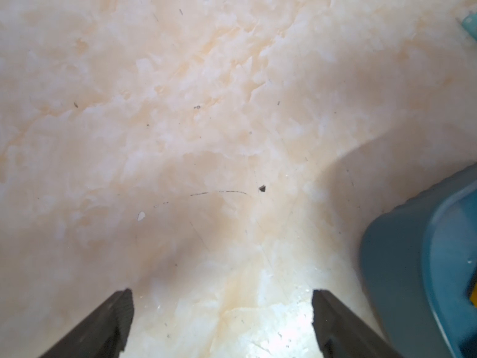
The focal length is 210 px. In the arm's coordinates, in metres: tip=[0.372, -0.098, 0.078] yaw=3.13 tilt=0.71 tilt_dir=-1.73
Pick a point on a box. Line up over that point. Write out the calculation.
Box: at (396, 257)
Where the gripper would land: (207, 274)
Offset right in the picture ≈ 0.118 m
Offset up in the picture ≈ 0.014 m
Picture right, in the arm's axes = (cos(yaw), sin(yaw)) = (cos(3.13), sin(3.13)) = (-1.000, 0.012)
Picture up, in the arm's axes = (-sin(yaw), cos(yaw)) = (-0.012, -1.000)
Move = offset right × picture right + offset up × picture up = 0.118 × (-1.000, 0.012) + 0.014 × (-0.012, -1.000) = (-0.118, -0.013) m
Goal = tip + move = (0.372, -0.098) + (-0.118, -0.013) = (0.254, -0.111) m
Length of the move = √((-0.118)² + (-0.013)²) = 0.119 m
Lined up before moving (within 0.02 m)? 0.119 ≥ 0.02, so no
